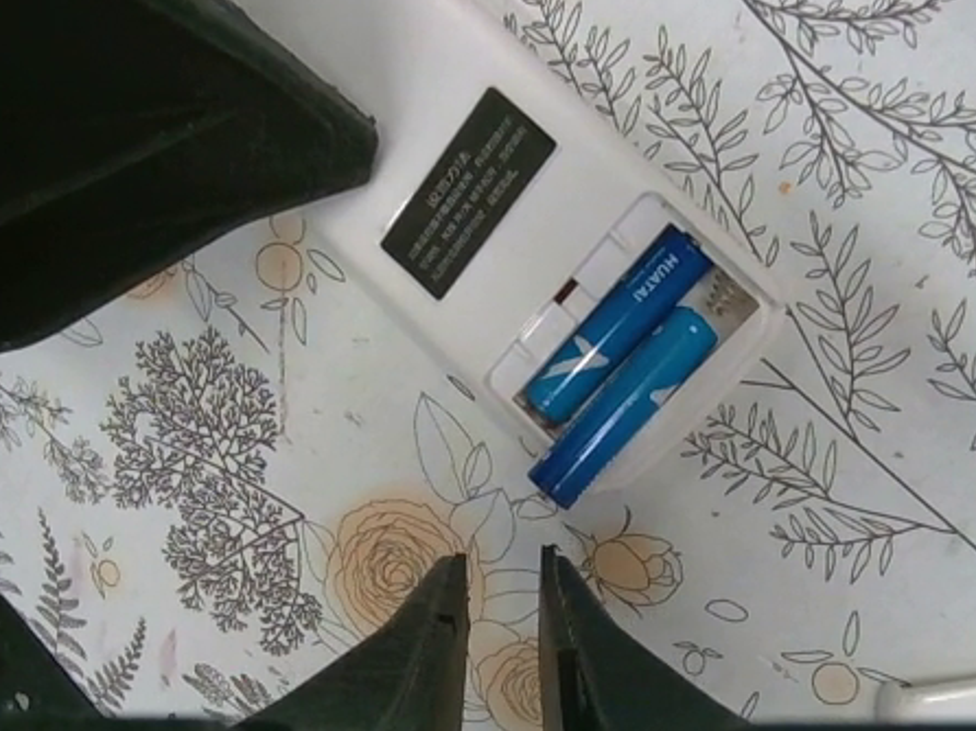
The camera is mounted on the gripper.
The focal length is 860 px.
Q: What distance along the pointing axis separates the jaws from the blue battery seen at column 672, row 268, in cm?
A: Roughly 4.5 cm.
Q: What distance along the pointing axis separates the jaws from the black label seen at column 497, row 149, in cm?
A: Roughly 6.3 cm.
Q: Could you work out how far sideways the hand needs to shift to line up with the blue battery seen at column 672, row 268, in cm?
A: It comes to 3.0 cm right.
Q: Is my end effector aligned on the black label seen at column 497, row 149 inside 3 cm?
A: no
